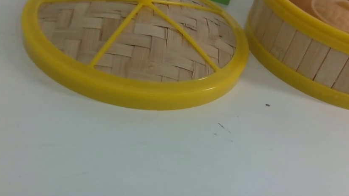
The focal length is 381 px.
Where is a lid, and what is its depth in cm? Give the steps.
Pixel: (142, 47)
Endpoints: (27, 53), (248, 53)
Span in the image = 248 - 27 = 221 px
Actual span ≈ 21.2 cm
Depth = focal length · actual span / span in the image = 381 · 21.2 / 221 = 36.5 cm
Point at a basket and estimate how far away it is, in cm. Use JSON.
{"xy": [333, 67], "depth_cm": 35.8}
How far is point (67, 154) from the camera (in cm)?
27.2
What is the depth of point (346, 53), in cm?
34.4
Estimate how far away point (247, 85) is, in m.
0.377
